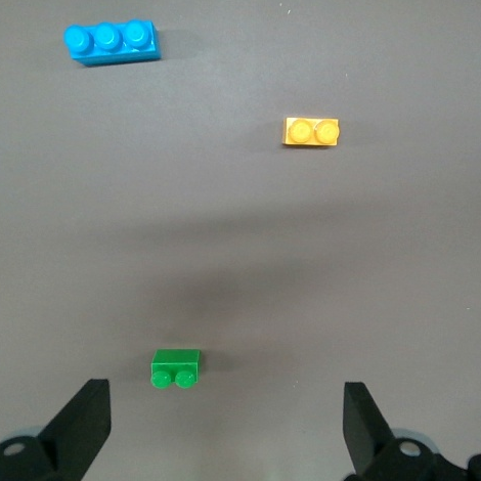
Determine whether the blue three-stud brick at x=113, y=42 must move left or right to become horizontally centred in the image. right
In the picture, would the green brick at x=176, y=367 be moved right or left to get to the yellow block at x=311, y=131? right
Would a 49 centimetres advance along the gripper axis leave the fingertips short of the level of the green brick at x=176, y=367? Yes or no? No
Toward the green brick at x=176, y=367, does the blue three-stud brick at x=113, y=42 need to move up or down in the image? down
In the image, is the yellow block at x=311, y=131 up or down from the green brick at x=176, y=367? up
